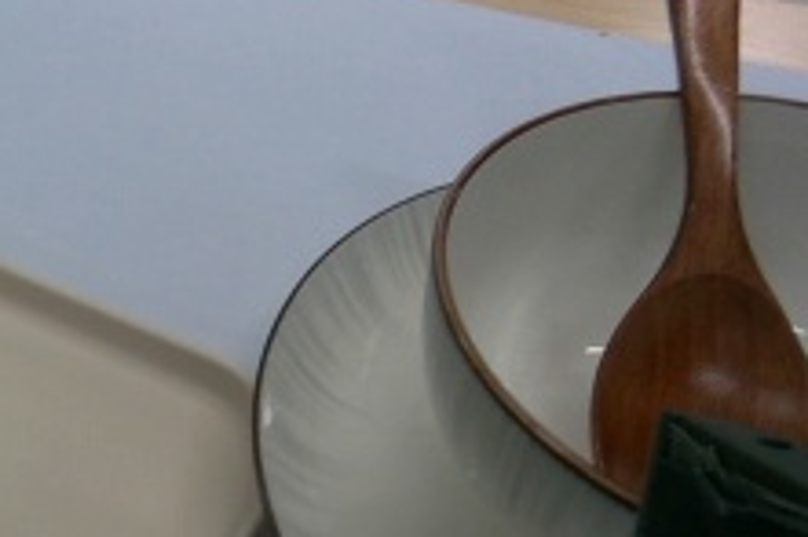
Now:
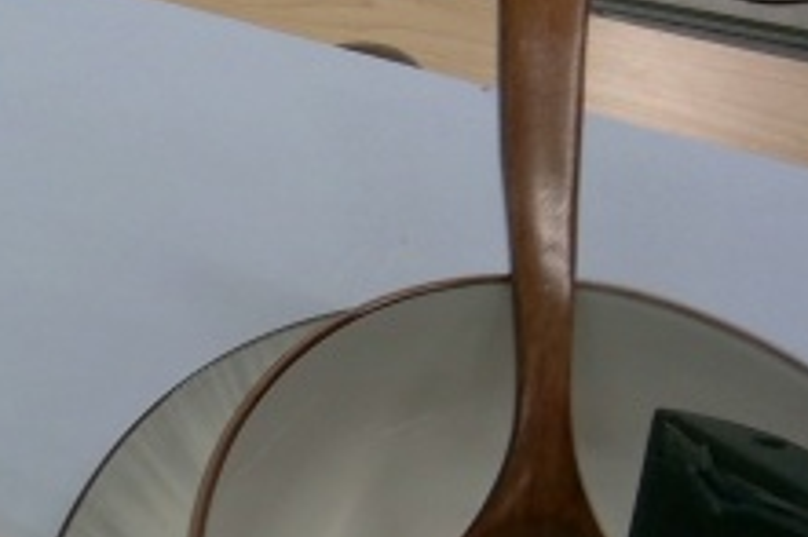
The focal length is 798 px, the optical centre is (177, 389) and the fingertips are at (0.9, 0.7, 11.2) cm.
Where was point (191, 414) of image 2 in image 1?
[373, 248]
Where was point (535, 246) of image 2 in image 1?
[701, 71]
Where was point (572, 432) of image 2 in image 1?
[739, 205]
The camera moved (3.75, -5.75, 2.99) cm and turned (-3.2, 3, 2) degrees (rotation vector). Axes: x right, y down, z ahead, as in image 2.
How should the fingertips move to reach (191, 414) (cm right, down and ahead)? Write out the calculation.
Same point in image 1: (373, 248)
Lens distortion: small
Corrected for the turn = (373, 248) rotated by (3.2, -3, -2) degrees = (325, 197)
Disparity in y = 197 − 414 = -217 px
Pixels from centre = 197 − 389 = -192 px
Depth = (focal length × move down − pixels from centre × move ahead) ÷ disparity = (798 × (-5.75) − (-192) × 2.99) ÷ (-217) = (-4588.5 − (-574.08)) ÷ (-217) = -4014.42 ÷ (-217) = 18.5 cm
Right of the camera = (x − centre x) × depth ÷ focal length = (191 − 177) × 18.5 ÷ 798 = 0.3 cm
Down from the camera = (y − centre y) × depth ÷ focal length = (414 − 389) × 18.5 ÷ 798 = 0.6 cm
From the fingertips = (right, down, depth) − fingertips = (0.3, 0.6, 18.5) − (0.9, 0.7, 11.2) = (-0.6, -0.1, 7.3) cm
Would the fingertips close on that exact spot? no
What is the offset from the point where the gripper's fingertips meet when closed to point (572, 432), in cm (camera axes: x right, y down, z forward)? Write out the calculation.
Same point in image 1: (739, 205)
Lens distortion: small
Corrected for the turn = (739, 205) rotated by (3.2, -3, -2) degrees = (679, 146)
Disparity in y = 146 − 432 = -286 px
Pixels from centre = 146 − 389 = -243 px
Depth = (focal length × move down − pixels from centre × move ahead) ÷ disparity = (798 × (-5.75) − (-243) × 2.99) ÷ (-286) = (-4588.5 − (-726.57)) ÷ (-286) = -3861.93 ÷ (-286) = 13.5 cm
Right of the camera = (x − centre x) × depth ÷ focal length = (572 − 177) × 13.5 ÷ 798 = 6.7 cm
Down from the camera = (y − centre y) × depth ÷ focal length = (432 − 389) × 13.5 ÷ 798 = 0.7 cm
From the fingertips = (right, down, depth) − fingertips = (6.7, 0.7, 13.5) − (0.9, 0.7, 11.2) = (5.8, 0.0, 2.3) cm
Would the fingertips close on that exact spot? no
